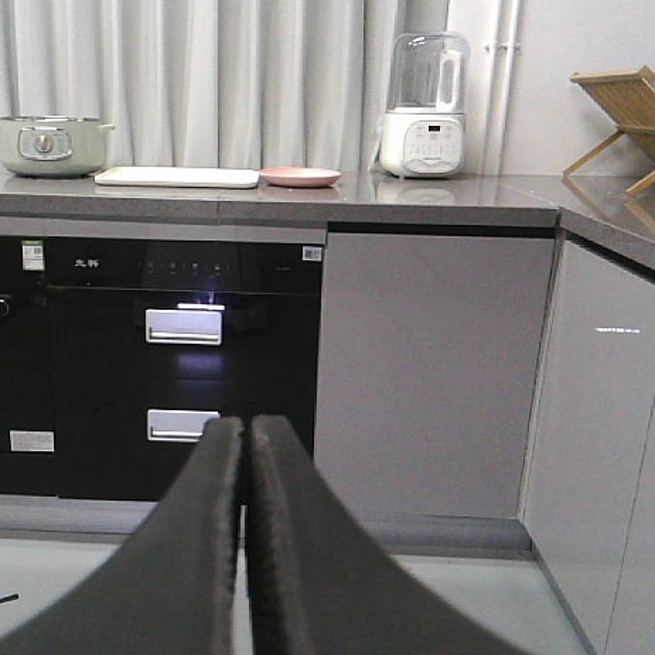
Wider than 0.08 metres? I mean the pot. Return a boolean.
True

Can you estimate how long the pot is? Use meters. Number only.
0.24

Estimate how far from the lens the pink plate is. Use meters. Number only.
1.61

